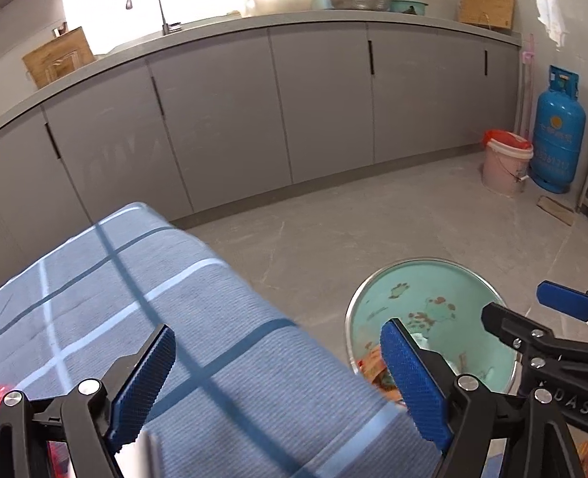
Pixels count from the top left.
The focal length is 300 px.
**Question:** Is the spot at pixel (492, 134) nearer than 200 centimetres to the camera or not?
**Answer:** Yes.

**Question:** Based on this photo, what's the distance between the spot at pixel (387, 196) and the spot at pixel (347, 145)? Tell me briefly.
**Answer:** It's about 28.0 centimetres.

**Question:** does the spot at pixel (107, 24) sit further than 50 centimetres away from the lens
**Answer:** Yes.

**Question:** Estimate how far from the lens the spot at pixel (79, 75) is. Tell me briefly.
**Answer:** About 69.2 centimetres.

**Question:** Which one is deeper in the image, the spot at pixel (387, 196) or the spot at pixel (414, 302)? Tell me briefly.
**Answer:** The spot at pixel (387, 196), it's more distant.

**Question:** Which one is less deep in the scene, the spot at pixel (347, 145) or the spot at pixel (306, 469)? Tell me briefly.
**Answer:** That would be the spot at pixel (306, 469).

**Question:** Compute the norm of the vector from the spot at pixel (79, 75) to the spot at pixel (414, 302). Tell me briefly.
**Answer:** ~113.5 centimetres

